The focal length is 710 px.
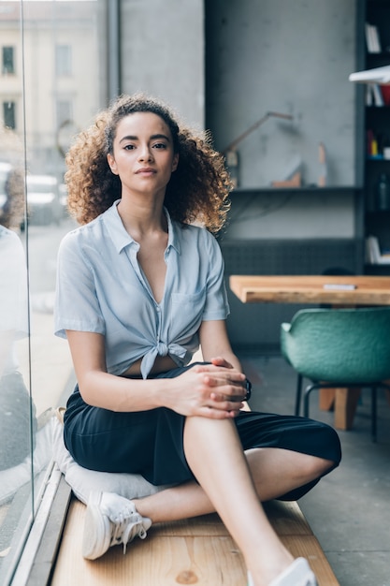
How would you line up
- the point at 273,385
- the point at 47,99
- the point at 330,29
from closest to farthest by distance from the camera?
the point at 47,99 → the point at 273,385 → the point at 330,29

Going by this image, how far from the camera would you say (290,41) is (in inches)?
209

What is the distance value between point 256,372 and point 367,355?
5.87 feet

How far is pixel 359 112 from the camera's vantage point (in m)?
5.22

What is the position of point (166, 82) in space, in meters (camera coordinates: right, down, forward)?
(-0.20, -1.46, 4.94)

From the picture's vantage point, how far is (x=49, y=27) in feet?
8.23

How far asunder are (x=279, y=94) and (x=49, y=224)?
328 cm

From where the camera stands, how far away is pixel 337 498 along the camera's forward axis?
8.91ft

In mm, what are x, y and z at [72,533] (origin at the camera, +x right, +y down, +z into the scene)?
(-301, 590, 1744)

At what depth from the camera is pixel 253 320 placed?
5414 millimetres

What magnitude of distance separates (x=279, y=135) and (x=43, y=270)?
11.2 feet

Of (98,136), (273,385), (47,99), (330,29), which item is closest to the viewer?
(98,136)

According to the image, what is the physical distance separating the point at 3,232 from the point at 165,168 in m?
0.61

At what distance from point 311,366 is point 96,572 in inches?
70.6

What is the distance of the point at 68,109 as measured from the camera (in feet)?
10.3

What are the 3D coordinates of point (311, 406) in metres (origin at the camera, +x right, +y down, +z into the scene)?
(0.65, 0.63, 3.94)

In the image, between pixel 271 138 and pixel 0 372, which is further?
pixel 271 138

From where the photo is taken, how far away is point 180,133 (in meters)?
2.17

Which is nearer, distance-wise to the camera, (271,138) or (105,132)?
(105,132)

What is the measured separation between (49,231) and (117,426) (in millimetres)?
1023

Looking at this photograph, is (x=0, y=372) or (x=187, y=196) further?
(x=187, y=196)

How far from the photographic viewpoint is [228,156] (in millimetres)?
5316

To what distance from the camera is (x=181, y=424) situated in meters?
1.64
